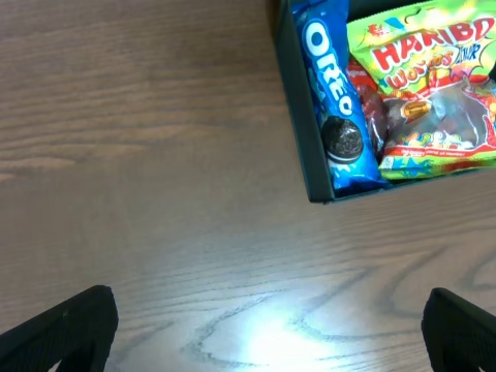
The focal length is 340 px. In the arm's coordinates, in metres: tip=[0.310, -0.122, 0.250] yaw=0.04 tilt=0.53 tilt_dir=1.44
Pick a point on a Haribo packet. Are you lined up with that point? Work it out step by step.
Haribo packet: pixel (426, 45)
Going straight down, the gripper lands at: (242, 235)
Gap right in the image ~ 0.151 m
Gap up in the image ~ 0.166 m
Image right, in the arm's axes = (cos(yaw), sin(yaw)) = (cos(0.04), sin(0.04)) = (0.999, 0.040)
Image up, in the arm's axes = (-sin(yaw), cos(yaw)) = (-0.040, 0.999)
Move = gap right * image right + gap up * image up = 0.151 * (0.999, 0.040) + 0.166 * (-0.040, 0.999) = (0.144, 0.172) m
Goal = tip + move = (0.310, -0.122) + (0.144, 0.172) = (0.454, 0.050) m
Distance to move = sqrt(0.144**2 + 0.172**2) = 0.224 m
Lined up (within 0.02 m)? 0.224 >= 0.02, so no
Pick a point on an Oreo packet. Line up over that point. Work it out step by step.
Oreo packet: pixel (330, 76)
Going straight down, the gripper lands at: (242, 235)
Gap right in the image ~ 0.070 m
Gap up in the image ~ 0.138 m
Image right, in the arm's axes = (cos(yaw), sin(yaw)) = (cos(0.04), sin(0.04)) = (0.999, 0.040)
Image up, in the arm's axes = (-sin(yaw), cos(yaw)) = (-0.040, 0.999)
Move = gap right * image right + gap up * image up = 0.070 * (0.999, 0.040) + 0.138 * (-0.040, 0.999) = (0.064, 0.141) m
Goal = tip + move = (0.310, -0.122) + (0.064, 0.141) = (0.374, 0.019) m
Distance to move = sqrt(0.064**2 + 0.141**2) = 0.155 m
Lined up to begin with (within 0.02 m)? 0.155 >= 0.02, so no
